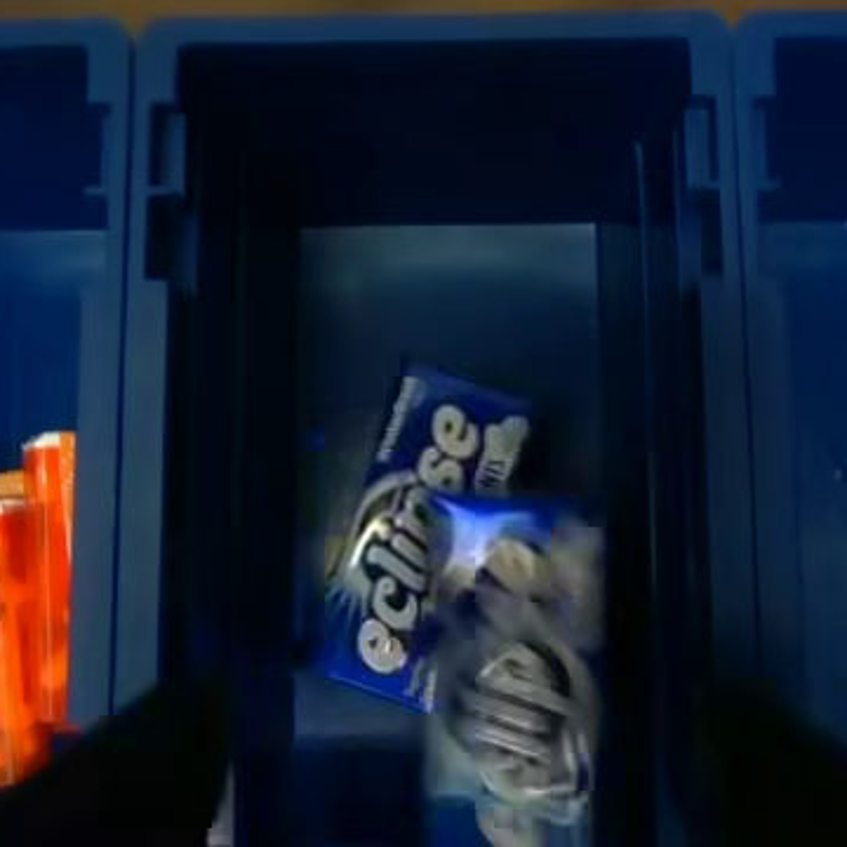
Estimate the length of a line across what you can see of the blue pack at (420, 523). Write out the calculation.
Actual size: about 7.4 cm
Edges: (361, 686), (471, 383)
Size in pixels = sqrt((471 - 361)^2 + (686 - 383)^2) = 322 px
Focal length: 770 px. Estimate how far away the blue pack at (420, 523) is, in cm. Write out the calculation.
Distance from the camera = focal length * actual size / size in pixels = 770 * 7.4 / 322 = 17.7 cm
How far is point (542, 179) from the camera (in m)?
0.18
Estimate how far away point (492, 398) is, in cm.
18.2
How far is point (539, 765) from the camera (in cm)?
15.3
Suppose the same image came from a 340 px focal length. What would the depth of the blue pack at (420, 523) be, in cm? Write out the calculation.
Distance from the camera = focal length * actual size / size in pixels = 340 * 7.4 / 322 = 7.8 cm
